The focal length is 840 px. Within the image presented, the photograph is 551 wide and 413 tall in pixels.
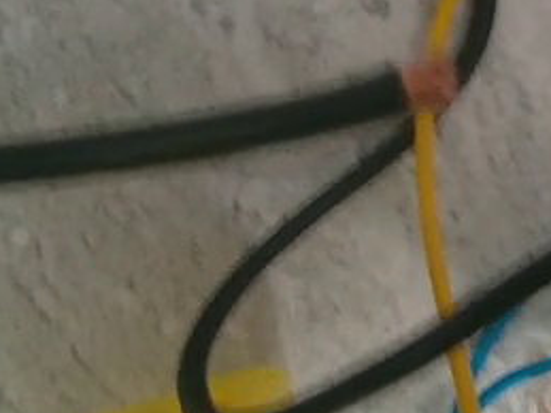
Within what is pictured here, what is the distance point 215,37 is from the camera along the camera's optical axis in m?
0.086

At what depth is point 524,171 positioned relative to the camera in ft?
0.328

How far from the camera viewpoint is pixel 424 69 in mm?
91

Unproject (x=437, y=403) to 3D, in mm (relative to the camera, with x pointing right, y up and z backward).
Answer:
(21, -25, -110)

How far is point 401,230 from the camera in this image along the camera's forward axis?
0.327 feet

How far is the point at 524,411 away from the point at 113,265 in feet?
0.193

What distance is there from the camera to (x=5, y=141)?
8.7 centimetres

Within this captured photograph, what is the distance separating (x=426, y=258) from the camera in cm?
10.2

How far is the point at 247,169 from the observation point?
93mm

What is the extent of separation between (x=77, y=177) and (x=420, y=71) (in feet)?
0.124

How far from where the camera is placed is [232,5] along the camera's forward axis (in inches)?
3.37

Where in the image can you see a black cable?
[107, 150]

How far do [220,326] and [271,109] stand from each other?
0.026 meters

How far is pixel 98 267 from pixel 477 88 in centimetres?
4.6

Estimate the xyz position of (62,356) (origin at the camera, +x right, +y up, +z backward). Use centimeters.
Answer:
(-2.2, -1.6, -9.7)
